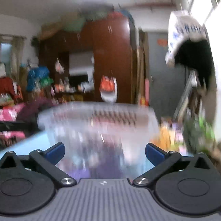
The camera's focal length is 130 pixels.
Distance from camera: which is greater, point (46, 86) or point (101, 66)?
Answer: Point (46, 86).
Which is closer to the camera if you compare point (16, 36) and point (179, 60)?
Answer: Point (179, 60).
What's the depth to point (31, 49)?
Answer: 3.02 metres.
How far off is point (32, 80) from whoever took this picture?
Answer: 2.76 metres.
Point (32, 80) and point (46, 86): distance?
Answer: 0.49 metres.
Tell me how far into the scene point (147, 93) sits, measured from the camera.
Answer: 2.53 metres.
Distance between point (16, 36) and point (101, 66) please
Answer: 2.90 metres.
